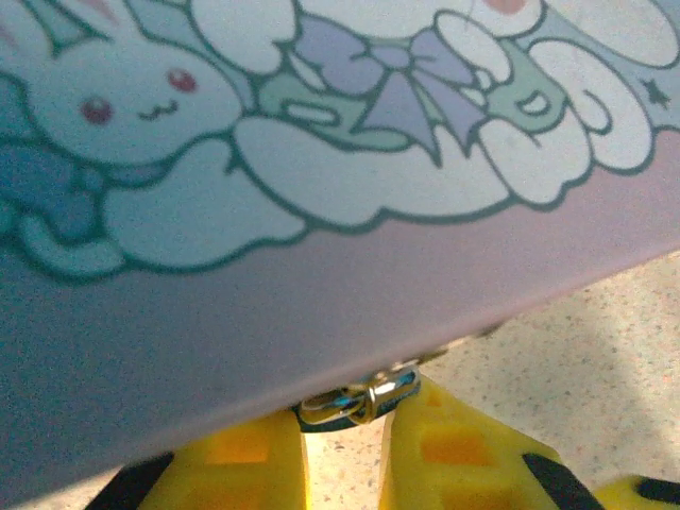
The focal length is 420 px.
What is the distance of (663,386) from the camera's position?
0.871 feet

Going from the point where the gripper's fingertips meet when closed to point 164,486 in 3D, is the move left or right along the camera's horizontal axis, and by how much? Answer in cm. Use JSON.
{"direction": "left", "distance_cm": 2.4}

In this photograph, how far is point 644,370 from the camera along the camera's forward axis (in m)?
0.255

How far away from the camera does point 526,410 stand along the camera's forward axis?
205 millimetres

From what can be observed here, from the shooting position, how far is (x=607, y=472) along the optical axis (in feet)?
0.779

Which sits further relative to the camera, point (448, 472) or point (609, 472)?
point (609, 472)

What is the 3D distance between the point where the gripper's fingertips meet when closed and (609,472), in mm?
233

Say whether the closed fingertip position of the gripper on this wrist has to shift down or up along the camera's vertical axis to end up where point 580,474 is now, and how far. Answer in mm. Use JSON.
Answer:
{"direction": "down", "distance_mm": 87}

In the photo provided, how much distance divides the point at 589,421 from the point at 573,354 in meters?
0.042

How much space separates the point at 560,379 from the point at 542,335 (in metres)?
0.029

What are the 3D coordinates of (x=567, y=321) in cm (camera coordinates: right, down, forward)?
(12.2, 3.6, 22.0)

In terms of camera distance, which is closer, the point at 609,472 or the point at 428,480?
the point at 428,480

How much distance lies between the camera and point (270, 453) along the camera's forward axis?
6.2cm

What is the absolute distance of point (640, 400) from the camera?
253mm

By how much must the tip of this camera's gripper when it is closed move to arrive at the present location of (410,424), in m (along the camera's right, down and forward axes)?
(0.011, -0.006, -0.024)

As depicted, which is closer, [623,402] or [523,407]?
[523,407]

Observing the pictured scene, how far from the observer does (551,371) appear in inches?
8.43

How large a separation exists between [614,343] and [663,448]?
0.092 m

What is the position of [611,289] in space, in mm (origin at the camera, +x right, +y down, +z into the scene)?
(158, 20, 238)

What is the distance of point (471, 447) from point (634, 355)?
248 millimetres

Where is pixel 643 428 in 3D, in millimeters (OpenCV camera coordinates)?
(189, 109, 255)

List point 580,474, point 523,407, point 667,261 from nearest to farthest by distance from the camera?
point 523,407 → point 580,474 → point 667,261

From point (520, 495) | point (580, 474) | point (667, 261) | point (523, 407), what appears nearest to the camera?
point (520, 495)

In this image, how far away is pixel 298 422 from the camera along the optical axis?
0.231 ft

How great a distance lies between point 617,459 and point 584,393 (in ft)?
0.180

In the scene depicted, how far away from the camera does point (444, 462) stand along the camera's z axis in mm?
60

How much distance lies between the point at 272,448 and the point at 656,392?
29.6cm
